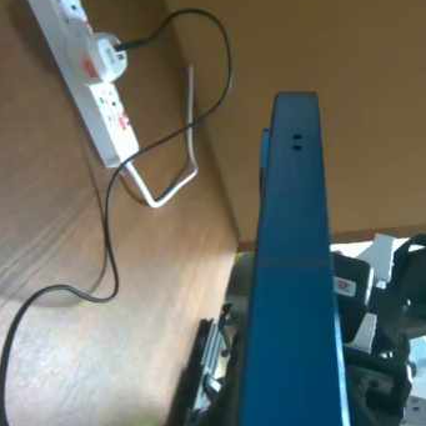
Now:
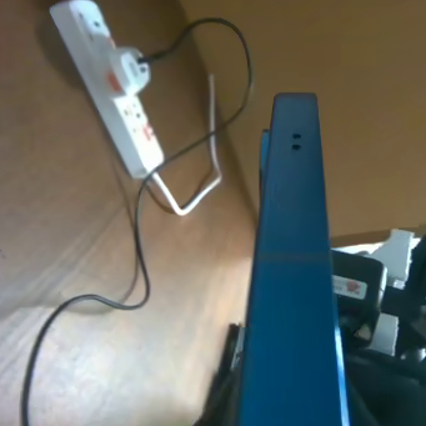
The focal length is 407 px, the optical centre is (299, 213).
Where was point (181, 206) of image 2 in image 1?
[155, 198]
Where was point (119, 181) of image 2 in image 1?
[90, 170]
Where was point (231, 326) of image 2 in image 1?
[202, 322]
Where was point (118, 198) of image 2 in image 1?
[89, 186]
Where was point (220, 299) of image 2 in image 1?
[192, 293]
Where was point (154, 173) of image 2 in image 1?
[127, 163]
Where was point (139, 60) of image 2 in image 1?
[116, 47]
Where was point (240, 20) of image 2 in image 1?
[222, 13]
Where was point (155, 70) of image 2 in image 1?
[133, 58]
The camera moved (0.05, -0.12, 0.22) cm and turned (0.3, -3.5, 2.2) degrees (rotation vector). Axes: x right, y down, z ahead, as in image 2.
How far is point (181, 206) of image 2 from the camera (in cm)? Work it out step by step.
In image 1: (155, 198)
Lens distortion: small
With the camera's turn undone = (155, 198) rotated by (-0.3, 3.5, -2.2) degrees = (182, 205)
Parallax in x = 182 - 181 = 1 px, too small to triangulate
Estimated depth ≈ 62.7 cm
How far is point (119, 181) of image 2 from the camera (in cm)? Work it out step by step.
In image 1: (90, 170)
Lens distortion: small
With the camera's turn undone = (90, 170) rotated by (-0.3, 3.5, -2.2) degrees = (119, 181)
Parallax in x = 119 - 119 = 0 px, too small to triangulate
Estimated depth ≈ 48.6 cm
